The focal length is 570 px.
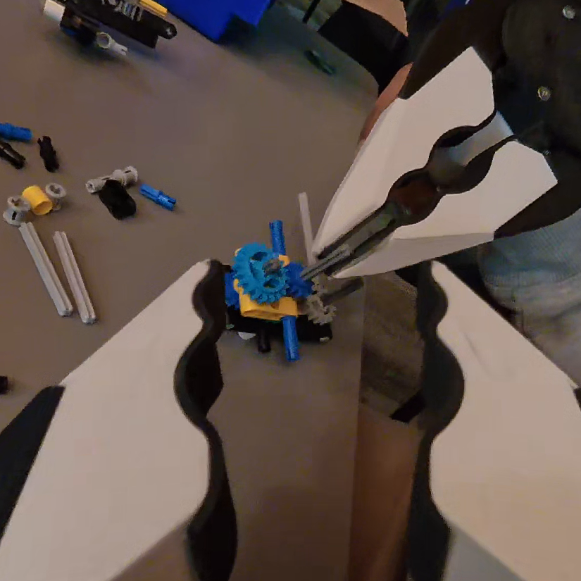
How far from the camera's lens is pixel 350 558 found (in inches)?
7.54

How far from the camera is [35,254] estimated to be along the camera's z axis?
0.653ft

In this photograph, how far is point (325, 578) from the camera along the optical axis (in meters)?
0.17

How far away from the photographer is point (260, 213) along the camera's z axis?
299 millimetres

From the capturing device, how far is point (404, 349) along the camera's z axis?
366 mm

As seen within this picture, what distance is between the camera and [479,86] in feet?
0.70

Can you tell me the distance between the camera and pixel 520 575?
6.1 centimetres

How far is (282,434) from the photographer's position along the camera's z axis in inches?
8.11

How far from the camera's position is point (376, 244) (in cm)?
19.3
